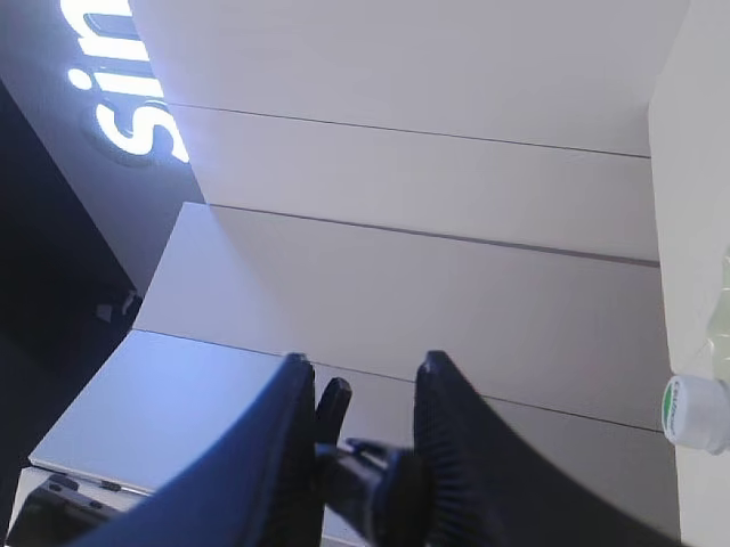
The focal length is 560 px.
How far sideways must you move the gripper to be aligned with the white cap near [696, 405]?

right by 151 mm

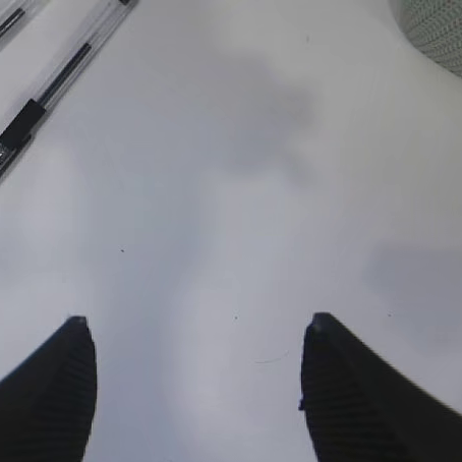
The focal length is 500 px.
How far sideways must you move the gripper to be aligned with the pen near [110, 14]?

left by 44 mm

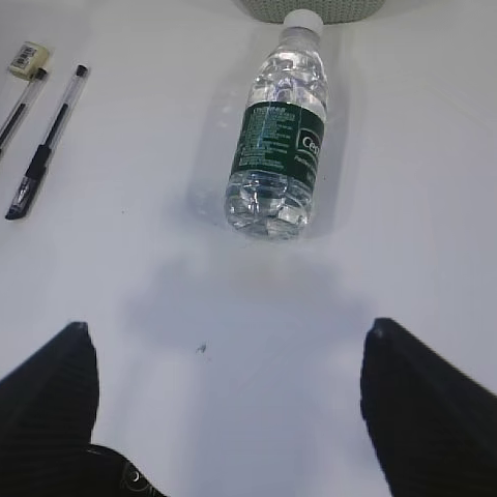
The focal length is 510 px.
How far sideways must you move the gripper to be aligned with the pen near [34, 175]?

left by 152 mm

